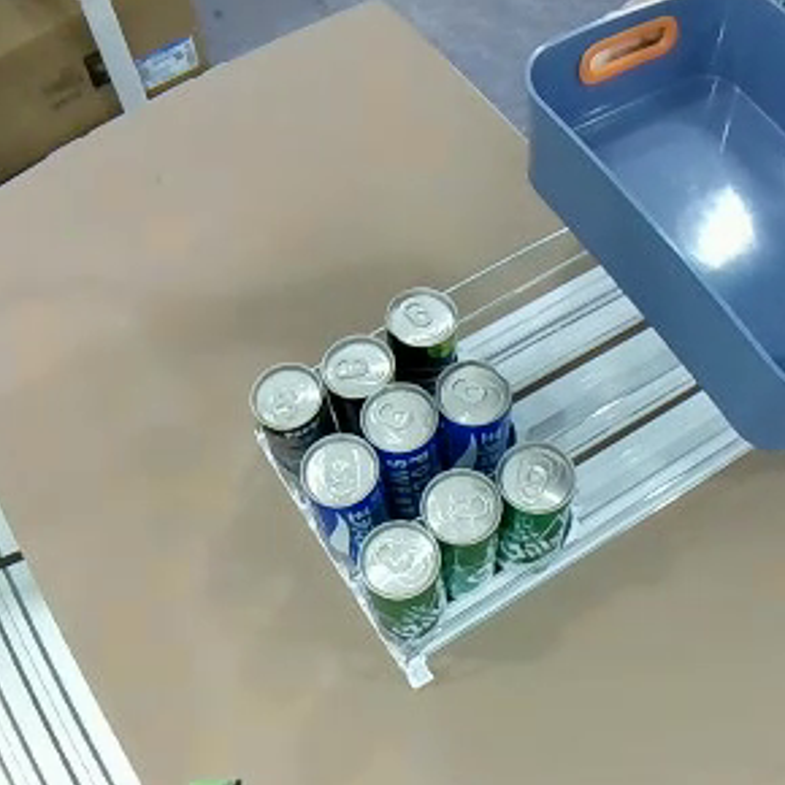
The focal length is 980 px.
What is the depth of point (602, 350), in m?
0.82
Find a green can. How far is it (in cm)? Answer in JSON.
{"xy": [399, 556], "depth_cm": 60.7}
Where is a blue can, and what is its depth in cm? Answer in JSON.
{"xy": [339, 472], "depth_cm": 62.6}
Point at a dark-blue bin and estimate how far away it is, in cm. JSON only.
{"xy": [759, 204], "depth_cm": 60.7}
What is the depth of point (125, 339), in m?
0.82
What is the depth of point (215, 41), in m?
2.10
